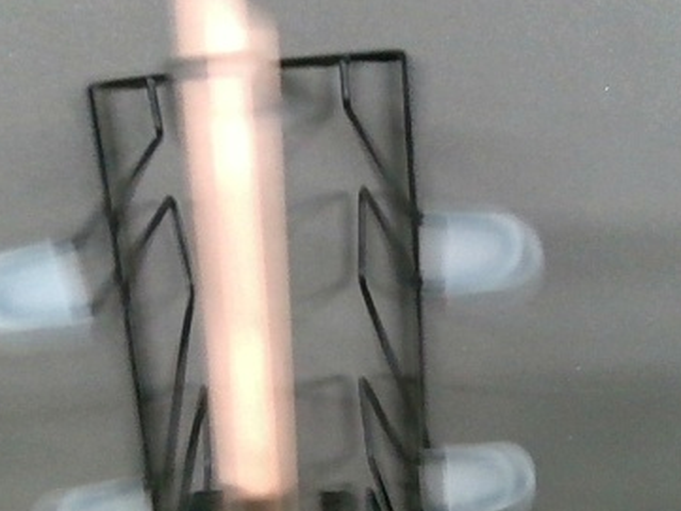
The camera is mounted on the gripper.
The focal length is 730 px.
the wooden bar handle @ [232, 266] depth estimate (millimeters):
163
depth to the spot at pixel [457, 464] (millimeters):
362
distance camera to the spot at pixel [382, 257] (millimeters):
334
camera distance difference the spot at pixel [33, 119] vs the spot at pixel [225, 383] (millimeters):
142
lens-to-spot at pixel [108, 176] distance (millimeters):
315
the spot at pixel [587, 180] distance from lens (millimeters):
335
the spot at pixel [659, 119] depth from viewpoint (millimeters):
332
